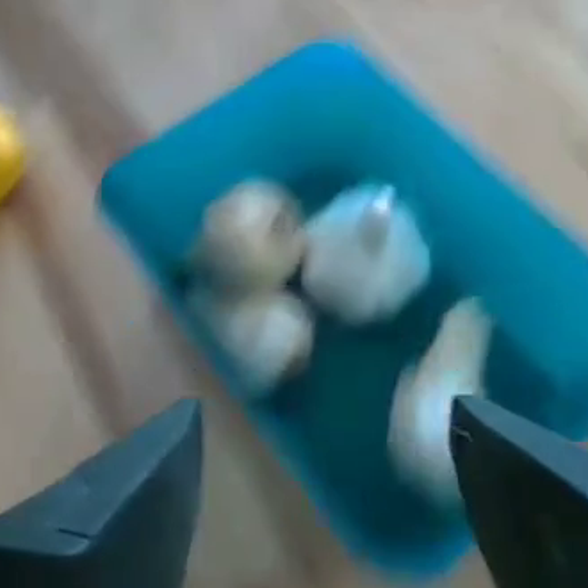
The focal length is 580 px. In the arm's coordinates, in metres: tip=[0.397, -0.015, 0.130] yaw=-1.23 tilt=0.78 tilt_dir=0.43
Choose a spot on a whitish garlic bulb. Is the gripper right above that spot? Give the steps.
Whitish garlic bulb: at (250, 243)
Going straight down, the gripper lands at: (341, 502)
Error right in the image ≈ -0.031 m
Error up in the image ≈ 0.091 m
Image right, in the arm's axes = (cos(yaw), sin(yaw)) = (cos(-1.23), sin(-1.23)) = (0.334, -0.942)
Image up, in the arm's axes = (-sin(yaw), cos(yaw)) = (0.942, 0.334)
Move = error right × image right + error up × image up = -0.031 × (0.334, -0.942) + 0.091 × (0.942, 0.334) = (0.075, 0.060) m
Goal = tip + move = (0.397, -0.015) + (0.075, 0.060) = (0.472, 0.045) m
Distance to move = √(0.075² + 0.060²) = 0.096 m
Lined up (within 0.02 m)? 0.096 ≥ 0.02, so no
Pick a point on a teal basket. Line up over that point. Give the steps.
Teal basket: at (318, 127)
Going straight down, the gripper lands at: (341, 502)
Error right in the image ≈ -0.004 m
Error up in the image ≈ 0.165 m
Image right, in the arm's axes = (cos(yaw), sin(yaw)) = (cos(-1.23), sin(-1.23)) = (0.334, -0.942)
Image up, in the arm's axes = (-sin(yaw), cos(yaw)) = (0.942, 0.334)
Move = error right × image right + error up × image up = -0.004 × (0.334, -0.942) + 0.165 × (0.942, 0.334) = (0.154, 0.059) m
Goal = tip + move = (0.397, -0.015) + (0.154, 0.059) = (0.551, 0.044) m
Distance to move = √(0.154² + 0.059²) = 0.165 m
Lined up already (within 0.02 m)? 0.165 ≥ 0.02, so no
